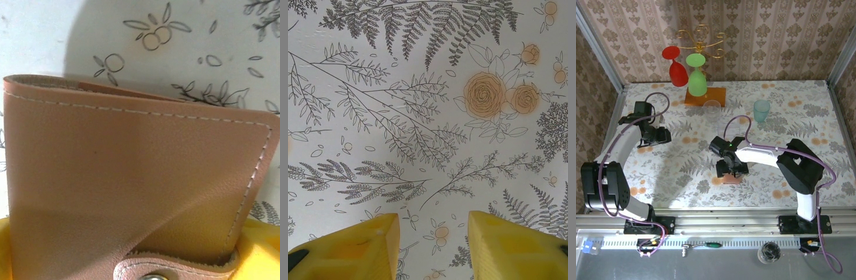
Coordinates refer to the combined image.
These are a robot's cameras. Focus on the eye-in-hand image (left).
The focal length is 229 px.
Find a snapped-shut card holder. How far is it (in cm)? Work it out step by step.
Pixel: (125, 175)
Endpoints: (7, 177), (263, 177)
Size in the image = 263 − 7 = 256 px
True size ≈ 7.2 cm
Depth = focal length × true size ÷ size in the image = 229 × 7.2 ÷ 256 = 6.4 cm
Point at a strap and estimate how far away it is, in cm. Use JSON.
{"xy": [176, 269], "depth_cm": 6.8}
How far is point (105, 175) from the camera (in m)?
0.063
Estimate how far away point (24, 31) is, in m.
0.069
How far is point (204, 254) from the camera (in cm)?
6.9
